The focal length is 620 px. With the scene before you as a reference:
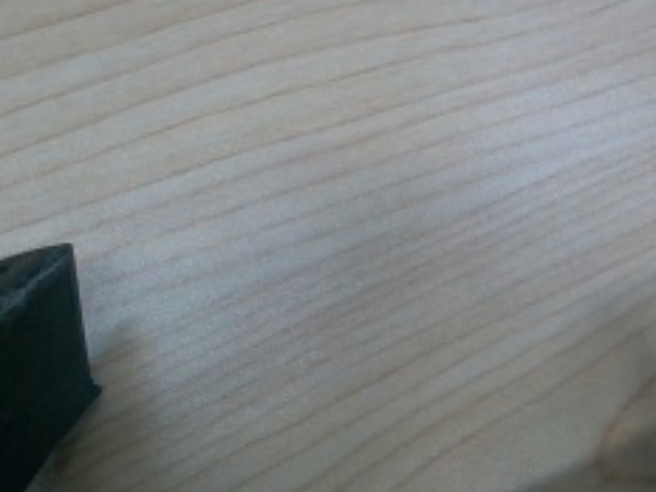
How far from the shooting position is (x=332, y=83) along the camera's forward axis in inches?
4.82

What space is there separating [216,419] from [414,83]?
2.91 inches

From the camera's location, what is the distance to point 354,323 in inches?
4.08

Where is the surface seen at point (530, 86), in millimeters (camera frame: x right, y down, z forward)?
(40, -32, 123)

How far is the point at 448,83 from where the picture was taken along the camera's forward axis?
0.123 m

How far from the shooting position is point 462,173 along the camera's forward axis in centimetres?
11.5

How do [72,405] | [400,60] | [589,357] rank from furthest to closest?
[400,60] → [589,357] → [72,405]

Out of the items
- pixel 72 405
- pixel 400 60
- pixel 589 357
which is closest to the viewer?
pixel 72 405

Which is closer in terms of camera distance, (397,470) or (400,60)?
(397,470)

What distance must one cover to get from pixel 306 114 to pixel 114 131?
0.121ft

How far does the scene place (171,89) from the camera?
12.1 centimetres

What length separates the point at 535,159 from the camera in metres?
0.116

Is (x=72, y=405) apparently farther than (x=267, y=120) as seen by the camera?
No

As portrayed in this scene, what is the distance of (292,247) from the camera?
109 mm

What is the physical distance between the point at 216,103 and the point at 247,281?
3.8cm

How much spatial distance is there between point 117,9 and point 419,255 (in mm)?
82

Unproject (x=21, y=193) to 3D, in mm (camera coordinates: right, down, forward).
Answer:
(-56, -10, 112)

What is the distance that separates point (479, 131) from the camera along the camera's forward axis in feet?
0.389

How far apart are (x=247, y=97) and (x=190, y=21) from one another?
23 millimetres

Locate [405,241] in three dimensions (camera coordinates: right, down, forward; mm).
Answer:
(14, -1, 110)

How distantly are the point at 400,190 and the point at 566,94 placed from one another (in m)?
0.041

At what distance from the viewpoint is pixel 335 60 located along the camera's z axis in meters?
0.125

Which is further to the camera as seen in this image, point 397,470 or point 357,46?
point 357,46
